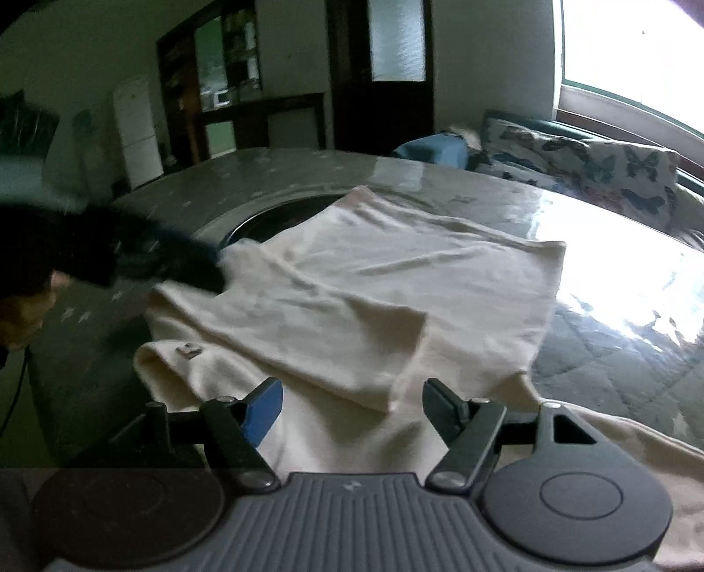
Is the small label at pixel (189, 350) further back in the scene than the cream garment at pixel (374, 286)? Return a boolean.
false
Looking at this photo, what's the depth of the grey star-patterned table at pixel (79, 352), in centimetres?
That's 22.0 centimetres.
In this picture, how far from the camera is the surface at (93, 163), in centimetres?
The surface at (93, 163) sits about 298.8 centimetres away.
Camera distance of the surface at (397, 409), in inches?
6.4 inches, roughly.
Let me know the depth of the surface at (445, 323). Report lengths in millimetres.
About 220 millimetres from the camera.
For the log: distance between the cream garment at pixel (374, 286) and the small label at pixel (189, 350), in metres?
0.148 metres or so.
